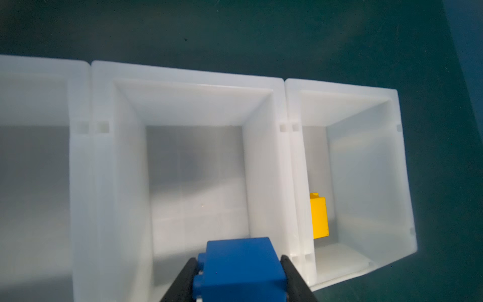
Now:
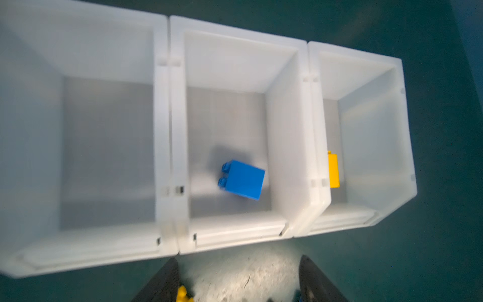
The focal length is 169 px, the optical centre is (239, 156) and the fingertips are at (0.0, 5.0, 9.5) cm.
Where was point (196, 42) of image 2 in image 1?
[135, 90]
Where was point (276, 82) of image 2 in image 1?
[253, 118]
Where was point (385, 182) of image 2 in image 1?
[380, 230]
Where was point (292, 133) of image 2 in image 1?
[270, 190]
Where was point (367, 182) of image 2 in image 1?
[362, 225]
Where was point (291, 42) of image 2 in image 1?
[264, 81]
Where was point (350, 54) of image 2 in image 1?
[337, 90]
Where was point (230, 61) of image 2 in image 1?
[189, 103]
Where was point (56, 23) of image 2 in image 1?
out of view
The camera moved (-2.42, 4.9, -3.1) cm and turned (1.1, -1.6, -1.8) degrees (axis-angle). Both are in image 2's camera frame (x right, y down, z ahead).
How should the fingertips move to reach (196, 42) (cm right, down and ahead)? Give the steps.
Same point in image 1: (135, 90)
Lens distortion: small
With the camera's turn undone = (135, 90) rotated by (-1.1, 1.6, 1.8) degrees = (144, 92)
Disparity in x = 144 − 196 = -52 px
Pixels from centre = 144 − 239 = -95 px
Depth = (focal length × move right − pixels from centre × move ahead) ÷ disparity = (169 × (-2.42) − (-95) × (-3.1)) ÷ (-52) = (-408.98 − 294.5) ÷ (-52) = -703.48 ÷ (-52) = 13.5 cm
Right of the camera ≈ -3.5 cm
Down from the camera ≈ -8.6 cm
Offset = (right, down, depth) − fingertips = (-3.5, -8.6, 13.5) − (0.0, 5.0, 9.5) = (-3.5, -13.6, 4.0) cm
Is that point where the fingertips would close? no
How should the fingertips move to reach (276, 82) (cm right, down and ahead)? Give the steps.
Same point in image 1: (253, 118)
Lens distortion: small
With the camera's turn undone = (253, 118) rotated by (-1.1, 1.6, 1.8) degrees = (259, 122)
Disparity in y = 122 − 82 = 40 px
Pixels from centre = 122 − 156 = -34 px
Depth = (focal length × move down − pixels from centre × move ahead) ÷ disparity = (169 × 4.9 − (-34) × (-3.1)) ÷ 40 = (828.1 − 105.4) ÷ 40 = 722.7 ÷ 40 = 18.1 cm
Right of the camera ≈ 4.0 cm
Down from the camera ≈ -7.5 cm
Offset = (right, down, depth) − fingertips = (4.0, -7.5, 18.1) − (0.0, 5.0, 9.5) = (4.0, -12.5, 8.6) cm
Is that point where the fingertips would close? no
